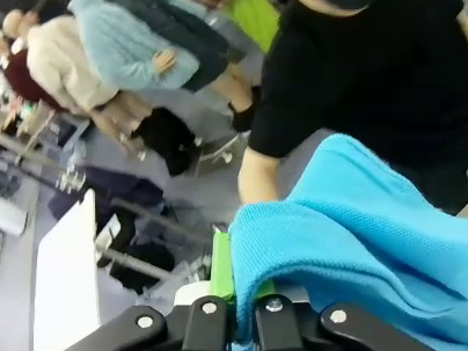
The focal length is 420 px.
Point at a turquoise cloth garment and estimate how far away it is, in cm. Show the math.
Position in the image: (121, 44)
Opposite edges: (102, 79), (141, 22)
Span in pixels = √((141 − 102)² + (79 − 22)²) = 69 px
Actual span ≈ 30.6 cm
Depth = focal length × actual span / span in pixels = 420 × 30.6 / 69 = 186.3 cm
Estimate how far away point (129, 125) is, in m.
3.151
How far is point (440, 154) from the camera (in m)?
0.919
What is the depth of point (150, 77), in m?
1.904
